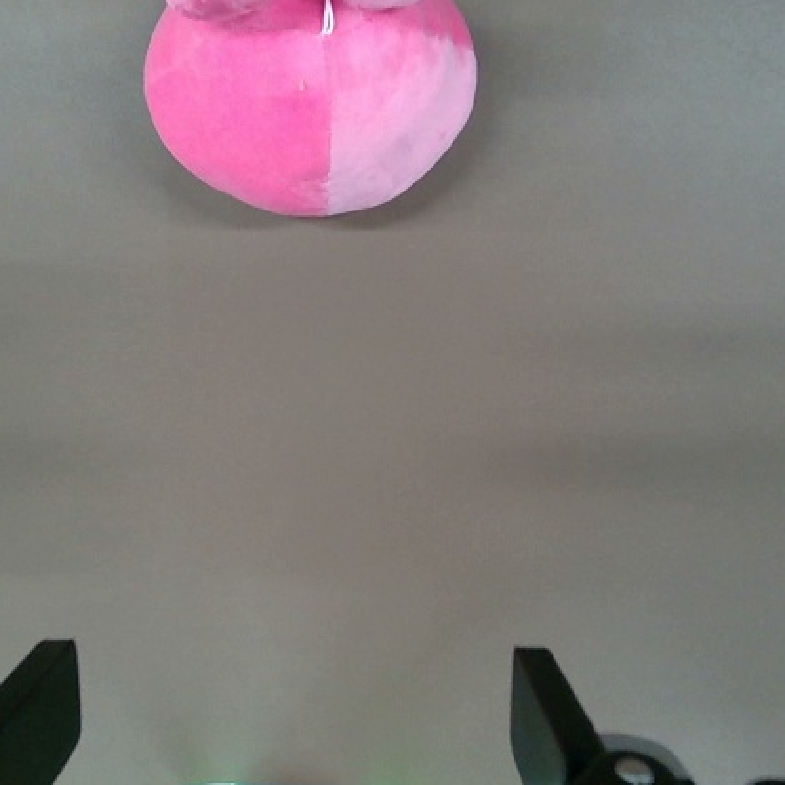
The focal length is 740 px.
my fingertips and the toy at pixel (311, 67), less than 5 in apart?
No.
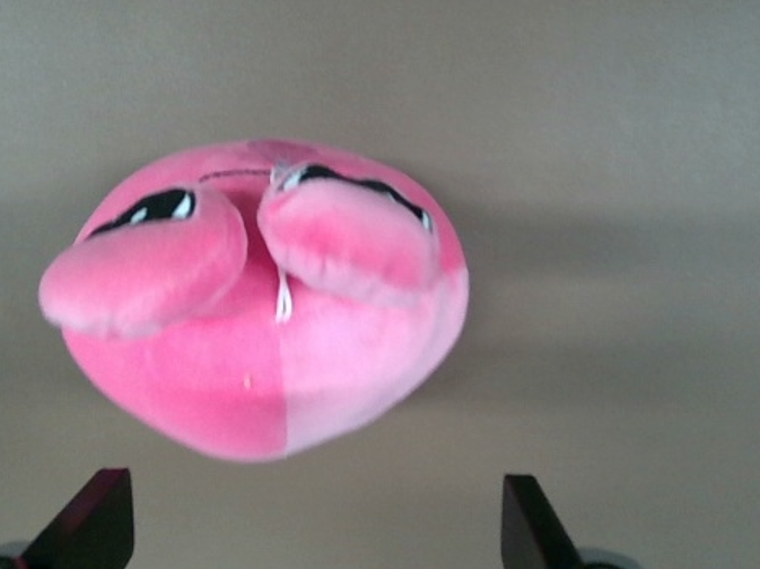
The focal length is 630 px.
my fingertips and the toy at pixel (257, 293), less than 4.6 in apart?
Yes.
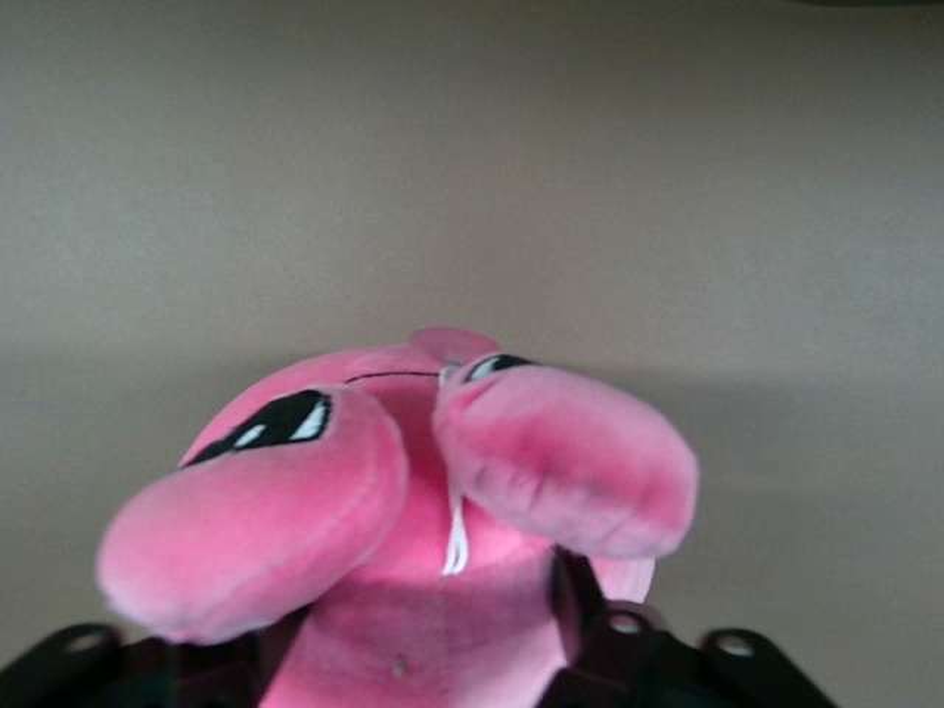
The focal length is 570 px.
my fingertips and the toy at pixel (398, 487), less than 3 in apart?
Yes.
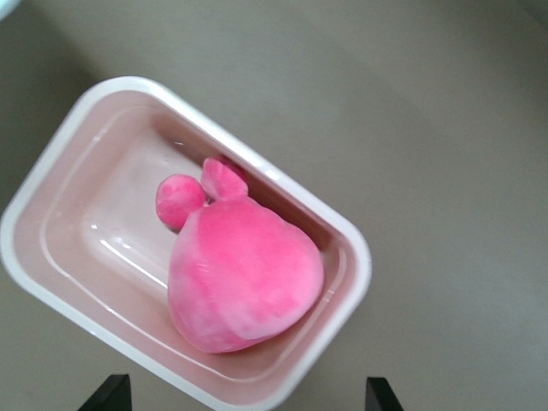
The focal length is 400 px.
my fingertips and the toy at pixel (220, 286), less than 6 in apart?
No.
